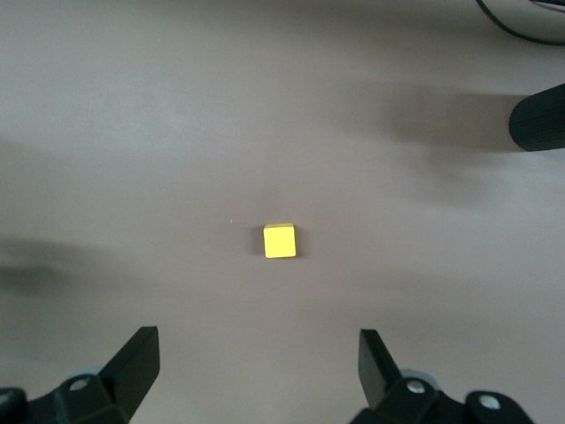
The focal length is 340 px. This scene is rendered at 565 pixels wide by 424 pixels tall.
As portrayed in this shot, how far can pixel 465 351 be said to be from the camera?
0.624 m

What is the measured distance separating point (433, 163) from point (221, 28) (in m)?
0.431

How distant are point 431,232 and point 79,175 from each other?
0.631 m

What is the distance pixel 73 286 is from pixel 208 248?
26.2 centimetres

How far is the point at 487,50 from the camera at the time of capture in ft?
1.876

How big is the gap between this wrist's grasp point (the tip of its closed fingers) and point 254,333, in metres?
0.491

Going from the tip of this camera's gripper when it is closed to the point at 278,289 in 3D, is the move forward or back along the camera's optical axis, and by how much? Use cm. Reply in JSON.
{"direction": "forward", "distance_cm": 45.4}

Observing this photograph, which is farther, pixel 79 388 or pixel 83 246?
pixel 83 246

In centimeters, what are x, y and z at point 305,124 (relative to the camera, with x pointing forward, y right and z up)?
(58.8, 3.6, 15.3)

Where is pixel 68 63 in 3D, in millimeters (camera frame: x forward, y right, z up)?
(582, -372, 259)

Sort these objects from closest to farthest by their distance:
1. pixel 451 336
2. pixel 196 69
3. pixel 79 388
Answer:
pixel 79 388 < pixel 196 69 < pixel 451 336

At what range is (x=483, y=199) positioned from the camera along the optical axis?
23.48 inches

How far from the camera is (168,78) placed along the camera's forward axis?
0.583 meters

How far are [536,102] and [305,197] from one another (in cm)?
38.0

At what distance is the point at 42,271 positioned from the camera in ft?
2.032

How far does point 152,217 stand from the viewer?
0.607m

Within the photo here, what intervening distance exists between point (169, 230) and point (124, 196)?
0.329 ft

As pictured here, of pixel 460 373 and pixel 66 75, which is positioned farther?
pixel 460 373

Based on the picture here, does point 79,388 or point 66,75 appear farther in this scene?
point 66,75

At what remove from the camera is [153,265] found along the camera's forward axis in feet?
2.020

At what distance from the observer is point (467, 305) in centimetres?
61.5

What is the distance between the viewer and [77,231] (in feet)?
2.006

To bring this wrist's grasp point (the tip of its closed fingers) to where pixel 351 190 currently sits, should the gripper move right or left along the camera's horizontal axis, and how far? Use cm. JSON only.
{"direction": "right", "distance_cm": 12.8}

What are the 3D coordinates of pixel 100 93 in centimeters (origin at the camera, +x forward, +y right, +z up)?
(58.7, -32.0, 20.8)

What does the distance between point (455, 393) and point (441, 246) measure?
282mm

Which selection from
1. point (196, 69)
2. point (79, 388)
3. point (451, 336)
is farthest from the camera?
point (451, 336)

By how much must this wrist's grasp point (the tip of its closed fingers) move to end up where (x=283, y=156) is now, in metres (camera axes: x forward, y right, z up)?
(0.430, 0.009, 0.158)
